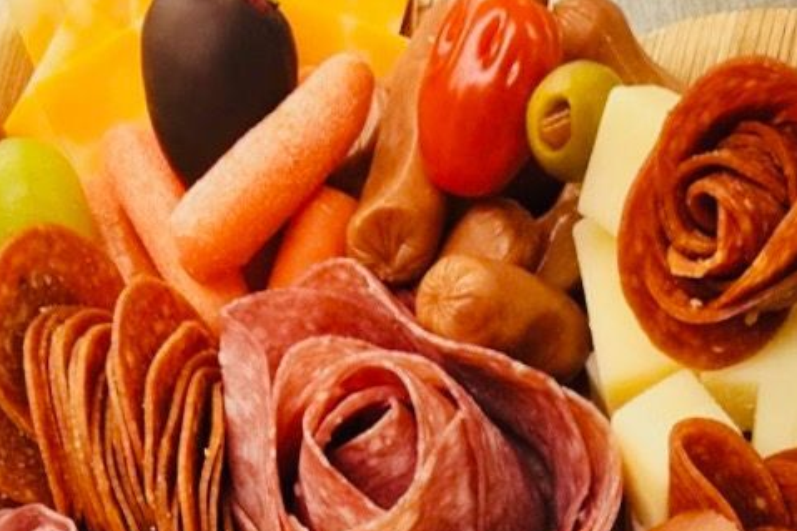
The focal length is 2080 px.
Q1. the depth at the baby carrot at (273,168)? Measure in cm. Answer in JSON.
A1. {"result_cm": 39.7}

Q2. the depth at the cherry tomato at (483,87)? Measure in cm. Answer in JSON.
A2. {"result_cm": 38.1}

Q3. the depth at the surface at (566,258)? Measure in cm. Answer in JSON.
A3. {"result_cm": 39.8}

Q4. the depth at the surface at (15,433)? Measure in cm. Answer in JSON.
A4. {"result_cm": 38.8}

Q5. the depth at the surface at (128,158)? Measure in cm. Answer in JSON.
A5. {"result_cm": 41.7}

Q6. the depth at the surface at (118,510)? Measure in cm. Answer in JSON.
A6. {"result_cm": 37.7}

